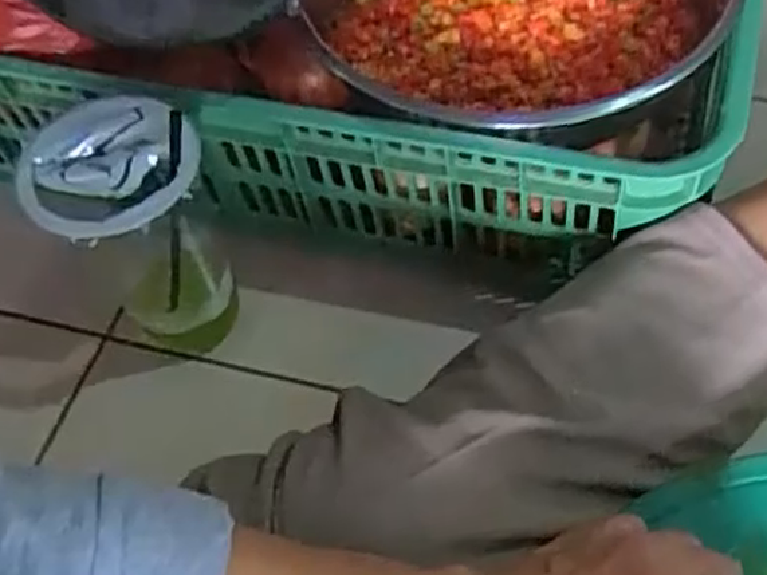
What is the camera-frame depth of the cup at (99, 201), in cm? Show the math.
Edge pixels: (42, 127), (236, 319)
Real size parallel to the image plane ~ 15.2 cm
Size in the image = sqrt((236 - 42)**2 + (319 - 127)**2) = 273 px
Focal length ~ 920 px
Distance = focal length * real size / size in the image = 920 * 15.2 / 273 = 51.2 cm
